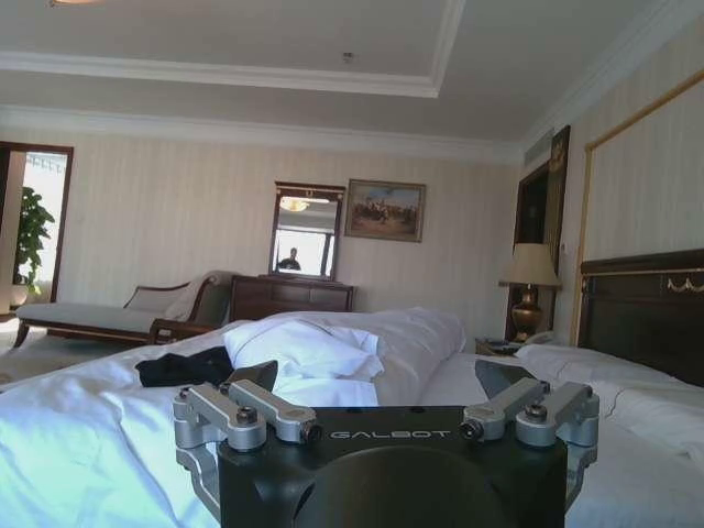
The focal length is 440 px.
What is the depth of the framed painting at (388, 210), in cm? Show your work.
True span: about 78.9 cm
Opposite edges: (346, 207), (422, 213)
Span in the image = sqrt((422 - 346)^2 + (213 - 207)^2) = 76 px
Depth = focal length * true span / span in the image = 440 * 78.9 / 76 = 456.8 cm
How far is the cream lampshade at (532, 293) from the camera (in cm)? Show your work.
True span: about 56.6 cm
Opposite edges: (519, 244), (540, 321)
Span in the image = sqrt((540 - 519)^2 + (321 - 244)^2) = 80 px
Depth = focal length * true span / span in the image = 440 * 56.6 / 80 = 311.3 cm
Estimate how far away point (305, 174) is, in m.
4.604
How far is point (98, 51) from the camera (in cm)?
353.7
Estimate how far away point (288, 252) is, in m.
4.548
